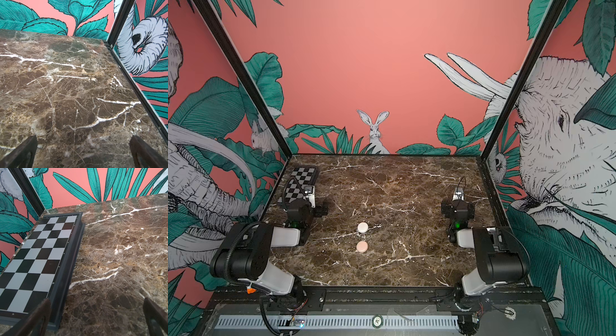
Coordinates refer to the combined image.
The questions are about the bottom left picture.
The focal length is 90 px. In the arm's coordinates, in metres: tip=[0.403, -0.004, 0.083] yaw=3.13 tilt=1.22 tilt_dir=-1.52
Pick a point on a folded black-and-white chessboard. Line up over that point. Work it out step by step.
Folded black-and-white chessboard: pixel (29, 262)
Where the gripper would land: (102, 317)
Gap right in the image ≈ -0.135 m
Gap up in the image ≈ 0.082 m
Image right, in the arm's axes = (cos(yaw), sin(yaw)) = (cos(3.13), sin(3.13)) = (-1.000, 0.012)
Image up, in the arm's axes = (-sin(yaw), cos(yaw)) = (-0.012, -1.000)
Move = gap right · image right + gap up · image up = -0.135 · (-1.000, 0.012) + 0.082 · (-0.012, -1.000) = (0.134, -0.084) m
Target = tip + move = (0.403, -0.004) + (0.134, -0.084) = (0.537, -0.088) m
Distance to move = √(0.134² + (-0.084)²) = 0.158 m
Lined up to begin with (within 0.02 m)? 0.158 ≥ 0.02, so no
